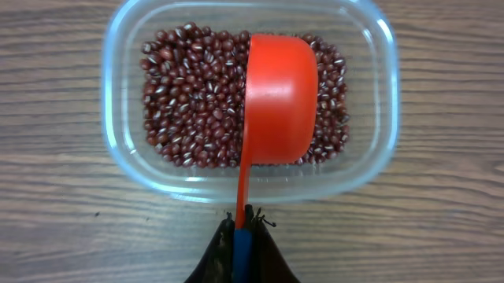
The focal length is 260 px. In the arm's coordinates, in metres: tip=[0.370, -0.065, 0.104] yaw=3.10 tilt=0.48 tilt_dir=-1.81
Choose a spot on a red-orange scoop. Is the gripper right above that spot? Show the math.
Red-orange scoop: at (282, 75)
Going straight down, the gripper lands at: (236, 189)
Error right in the picture: about 0.012 m
Error up in the picture: about 0.060 m
Picture right, in the arm's axes = (cos(yaw), sin(yaw)) = (cos(3.10), sin(3.10)) = (-0.999, 0.042)
Picture up, in the arm's axes = (-sin(yaw), cos(yaw)) = (-0.042, -0.999)
Move = error right * picture right + error up * picture up = 0.012 * (-0.999, 0.042) + 0.060 * (-0.042, -0.999) = (-0.015, -0.059) m
Goal = tip + move = (0.370, -0.065) + (-0.015, -0.059) = (0.355, -0.124) m
Length of the move = sqrt((-0.015)^2 + (-0.059)^2) = 0.061 m
Lined up (within 0.02 m)? 0.061 >= 0.02, so no
